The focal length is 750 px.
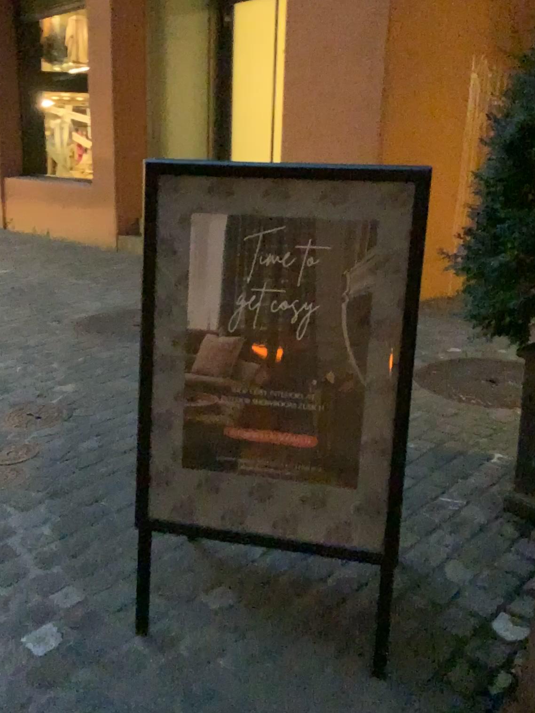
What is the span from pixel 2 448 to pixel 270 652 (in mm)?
1491

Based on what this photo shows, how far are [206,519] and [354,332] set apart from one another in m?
0.58

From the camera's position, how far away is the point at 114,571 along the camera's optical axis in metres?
2.08

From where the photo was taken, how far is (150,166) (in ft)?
5.78

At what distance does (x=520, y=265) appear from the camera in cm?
213

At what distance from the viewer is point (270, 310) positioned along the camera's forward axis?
1.69 m

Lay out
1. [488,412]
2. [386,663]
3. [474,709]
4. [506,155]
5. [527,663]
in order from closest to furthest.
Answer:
[527,663], [474,709], [386,663], [506,155], [488,412]

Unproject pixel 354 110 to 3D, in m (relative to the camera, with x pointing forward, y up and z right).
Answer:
(4.80, 1.59, 0.56)

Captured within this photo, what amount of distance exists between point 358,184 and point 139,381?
0.69 meters

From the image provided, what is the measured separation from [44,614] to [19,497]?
0.63 metres

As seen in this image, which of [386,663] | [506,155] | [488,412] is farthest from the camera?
[488,412]

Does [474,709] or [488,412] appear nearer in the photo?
[474,709]

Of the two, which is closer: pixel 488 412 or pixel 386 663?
pixel 386 663

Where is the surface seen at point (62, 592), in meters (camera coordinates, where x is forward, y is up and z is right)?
(1.99, -0.63, -0.55)

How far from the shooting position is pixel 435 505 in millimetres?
2455

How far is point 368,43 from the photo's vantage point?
4663mm

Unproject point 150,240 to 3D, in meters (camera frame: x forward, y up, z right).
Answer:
(1.74, 0.27, -0.27)

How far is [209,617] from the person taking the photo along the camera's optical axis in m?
1.91

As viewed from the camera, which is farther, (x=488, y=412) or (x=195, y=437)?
(x=488, y=412)

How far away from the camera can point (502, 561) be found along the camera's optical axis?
217cm

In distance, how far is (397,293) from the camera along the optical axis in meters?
1.62

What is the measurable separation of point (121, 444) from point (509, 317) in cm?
148

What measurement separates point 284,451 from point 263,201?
22.6 inches
